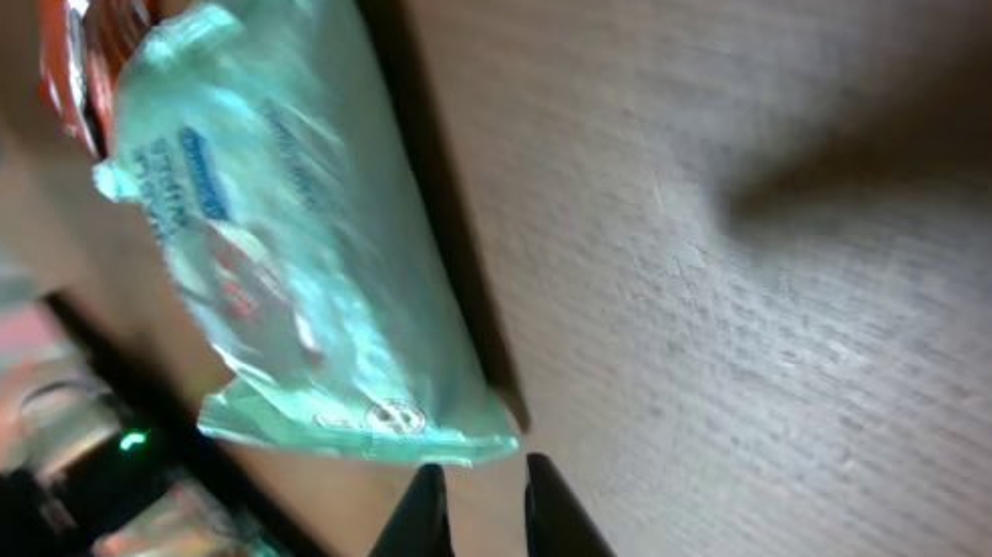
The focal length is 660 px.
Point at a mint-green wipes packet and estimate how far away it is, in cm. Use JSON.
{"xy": [260, 165], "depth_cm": 12.2}
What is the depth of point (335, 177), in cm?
12.4
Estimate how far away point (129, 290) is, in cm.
39.2
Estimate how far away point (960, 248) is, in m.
0.08
